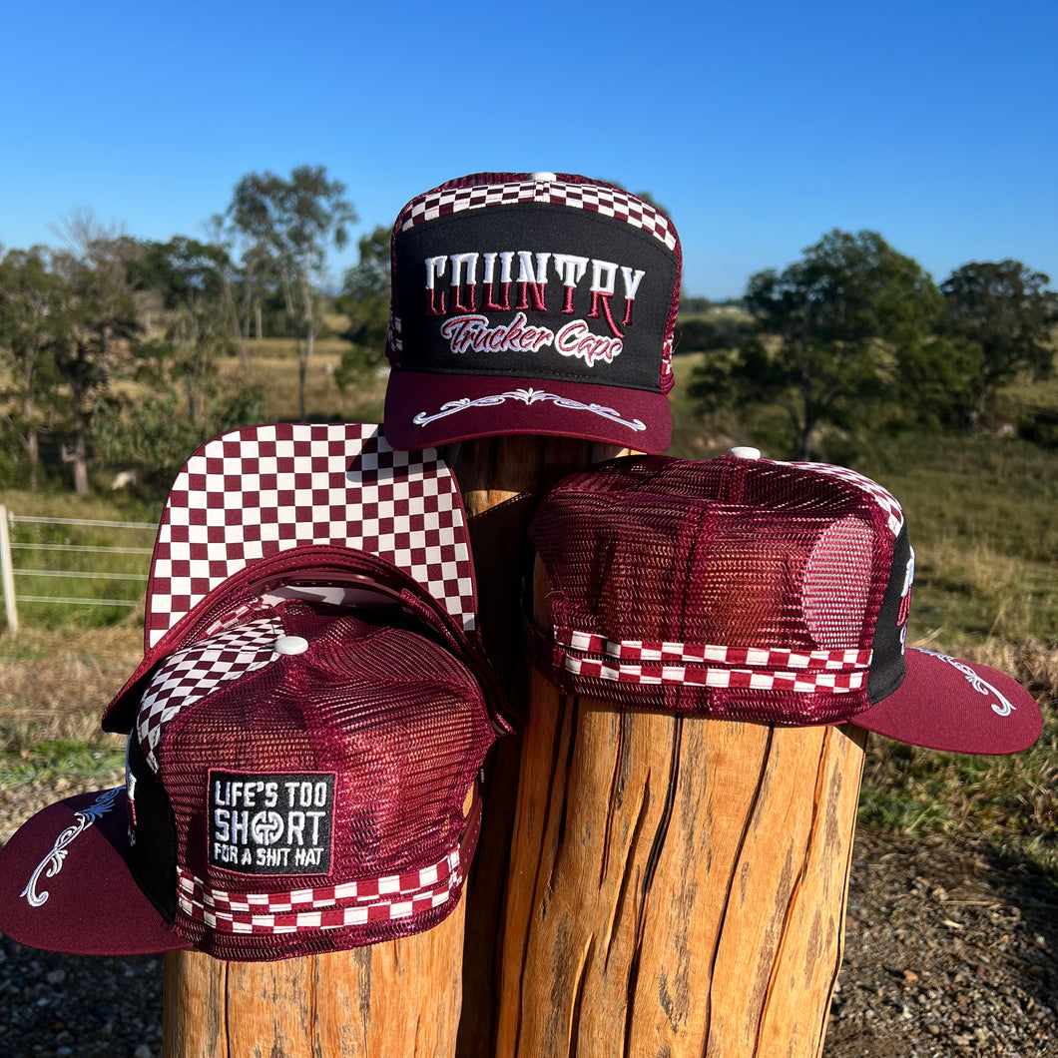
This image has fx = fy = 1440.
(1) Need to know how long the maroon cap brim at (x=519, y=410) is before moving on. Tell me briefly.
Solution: Physically, the maroon cap brim at (x=519, y=410) is about 0.164m in length.
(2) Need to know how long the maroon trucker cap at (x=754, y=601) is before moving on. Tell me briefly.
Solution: Physically, the maroon trucker cap at (x=754, y=601) is about 0.271m in length.
